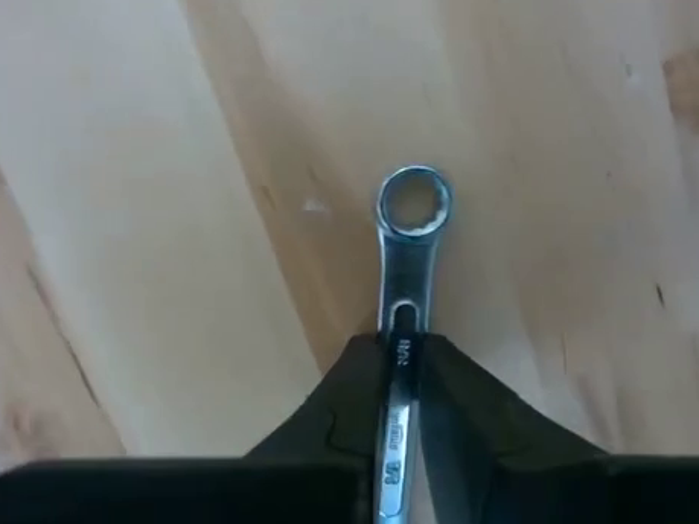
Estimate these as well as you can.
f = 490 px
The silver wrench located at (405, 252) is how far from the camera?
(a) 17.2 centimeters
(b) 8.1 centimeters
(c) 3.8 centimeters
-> b
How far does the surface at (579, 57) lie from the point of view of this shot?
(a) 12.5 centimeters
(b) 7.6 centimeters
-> b
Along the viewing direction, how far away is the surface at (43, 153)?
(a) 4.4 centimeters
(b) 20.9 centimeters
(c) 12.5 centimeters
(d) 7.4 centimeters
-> d
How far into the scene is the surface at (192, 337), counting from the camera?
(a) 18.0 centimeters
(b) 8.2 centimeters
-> b
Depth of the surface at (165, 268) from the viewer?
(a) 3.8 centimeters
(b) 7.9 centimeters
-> b
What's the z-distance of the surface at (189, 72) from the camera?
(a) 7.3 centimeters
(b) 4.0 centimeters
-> a
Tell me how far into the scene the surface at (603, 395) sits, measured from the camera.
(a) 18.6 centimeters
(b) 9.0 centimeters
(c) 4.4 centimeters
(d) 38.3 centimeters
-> b
